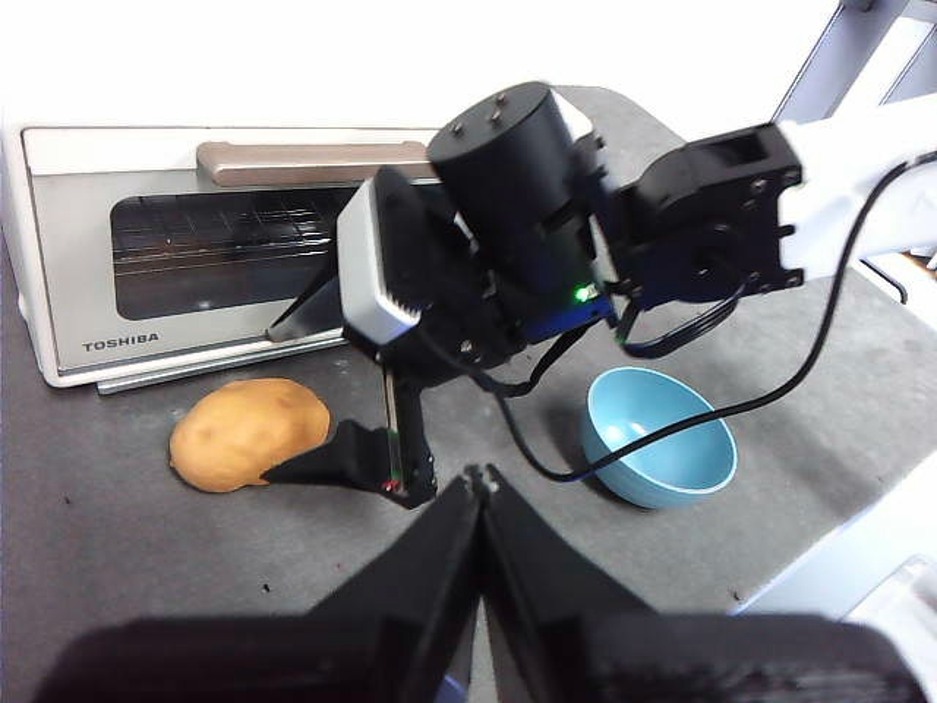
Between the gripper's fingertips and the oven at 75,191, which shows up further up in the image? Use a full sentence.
In the image, the oven at 75,191 appears further up.
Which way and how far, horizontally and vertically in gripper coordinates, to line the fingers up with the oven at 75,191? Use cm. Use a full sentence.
The in-plane displacement from the gripper axis to the oven at 75,191 amounts to 19.8 cm to the left and 3.1 cm up.
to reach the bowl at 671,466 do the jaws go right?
yes
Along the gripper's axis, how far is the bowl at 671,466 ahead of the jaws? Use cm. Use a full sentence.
For the fingertips to be even with the bowl at 671,466, the arm must advance 35.6 cm.
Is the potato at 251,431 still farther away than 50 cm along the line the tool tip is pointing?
no
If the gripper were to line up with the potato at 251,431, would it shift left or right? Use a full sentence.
Relative to the gripper, the potato at 251,431 is on the left.
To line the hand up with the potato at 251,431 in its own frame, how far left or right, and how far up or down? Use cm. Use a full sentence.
The in-plane displacement from the gripper axis to the potato at 251,431 amounts to 13.5 cm to the left and 10.9 cm down.
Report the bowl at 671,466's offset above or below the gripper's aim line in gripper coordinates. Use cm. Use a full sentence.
For the arm to point straight at the bowl at 671,466, its up/down shift in the end effector's frame is 19.8 cm down.
